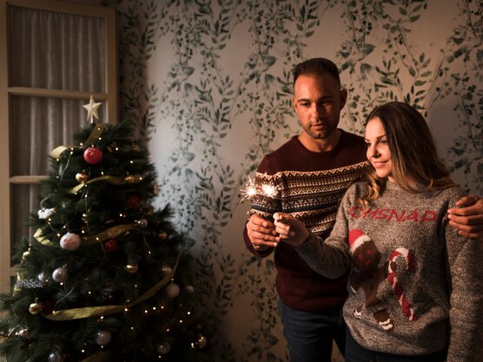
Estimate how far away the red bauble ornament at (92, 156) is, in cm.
196.2
